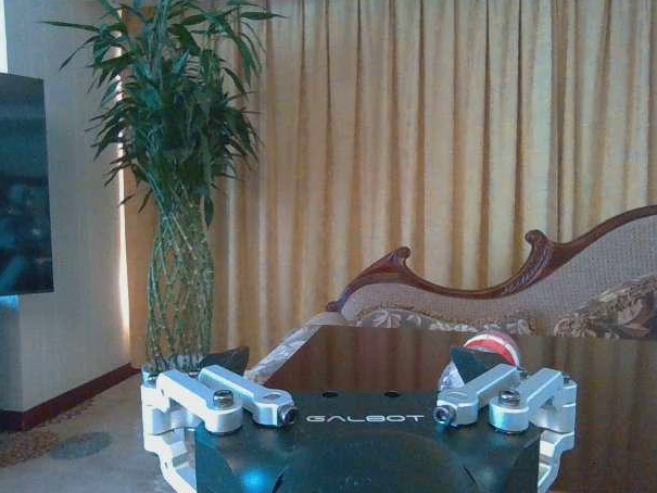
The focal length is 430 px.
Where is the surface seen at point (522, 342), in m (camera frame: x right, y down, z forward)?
(0.296, 0.147, 0.644)

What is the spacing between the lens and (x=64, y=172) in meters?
2.296

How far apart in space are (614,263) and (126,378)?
2.737 m

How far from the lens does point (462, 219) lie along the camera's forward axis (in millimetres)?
2350

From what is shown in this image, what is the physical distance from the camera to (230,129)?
6.318 ft

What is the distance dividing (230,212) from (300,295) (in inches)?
25.97

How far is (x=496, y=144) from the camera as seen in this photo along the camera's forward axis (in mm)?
2274

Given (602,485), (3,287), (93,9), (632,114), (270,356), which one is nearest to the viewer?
(602,485)

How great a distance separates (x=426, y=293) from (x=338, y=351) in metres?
1.300

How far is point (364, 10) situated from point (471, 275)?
1.596 m

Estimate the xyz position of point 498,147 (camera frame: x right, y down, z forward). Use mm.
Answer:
(906, -528, 2270)

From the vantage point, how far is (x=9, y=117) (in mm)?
1813

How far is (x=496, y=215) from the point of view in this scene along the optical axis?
7.505 feet

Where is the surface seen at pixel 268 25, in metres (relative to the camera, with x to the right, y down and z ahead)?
(-0.346, -1.283, 2.495)

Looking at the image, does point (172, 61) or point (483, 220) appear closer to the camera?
point (172, 61)

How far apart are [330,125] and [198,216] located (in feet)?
3.127

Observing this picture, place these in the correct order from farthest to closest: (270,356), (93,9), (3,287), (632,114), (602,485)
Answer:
1. (93,9)
2. (632,114)
3. (3,287)
4. (270,356)
5. (602,485)

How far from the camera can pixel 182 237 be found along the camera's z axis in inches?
76.14

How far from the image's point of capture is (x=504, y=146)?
7.412 ft

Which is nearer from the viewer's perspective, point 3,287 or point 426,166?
point 3,287

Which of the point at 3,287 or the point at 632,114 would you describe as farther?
the point at 632,114

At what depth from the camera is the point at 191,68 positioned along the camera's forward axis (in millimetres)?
1999

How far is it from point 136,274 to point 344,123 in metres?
1.613
